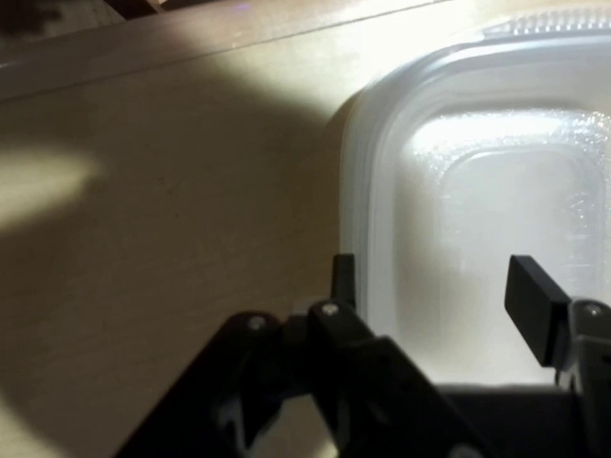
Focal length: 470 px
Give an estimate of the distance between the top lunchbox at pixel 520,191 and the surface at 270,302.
A straight line from the top lunchbox at pixel 520,191 to the surface at 270,302 would be 14.3 cm long.
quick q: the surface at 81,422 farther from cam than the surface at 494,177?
yes
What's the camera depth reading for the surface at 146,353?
The depth of the surface at 146,353 is 26.0 cm.
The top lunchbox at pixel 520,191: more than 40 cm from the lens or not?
no
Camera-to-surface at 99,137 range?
In camera coordinates, the surface at 99,137 has a depth of 23.7 cm.
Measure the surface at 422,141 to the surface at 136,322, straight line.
From the surface at 422,141 to the surface at 136,322 it is 17.6 cm.
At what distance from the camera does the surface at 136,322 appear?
The estimated depth of the surface at 136,322 from the camera is 25.6 cm.
